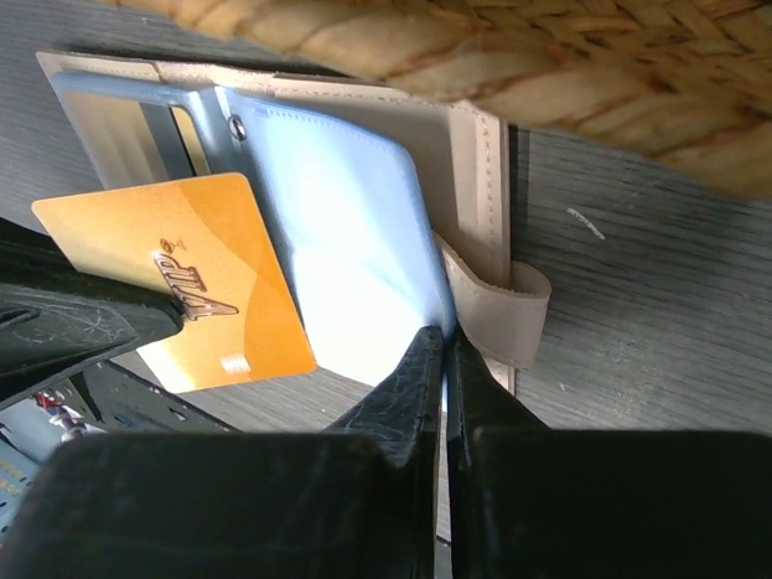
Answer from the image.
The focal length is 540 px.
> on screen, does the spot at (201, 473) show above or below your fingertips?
Below
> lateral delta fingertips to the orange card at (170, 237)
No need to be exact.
Left 8 centimeters
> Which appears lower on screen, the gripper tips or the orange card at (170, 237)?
The gripper tips
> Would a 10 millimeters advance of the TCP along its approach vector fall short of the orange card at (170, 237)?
Yes
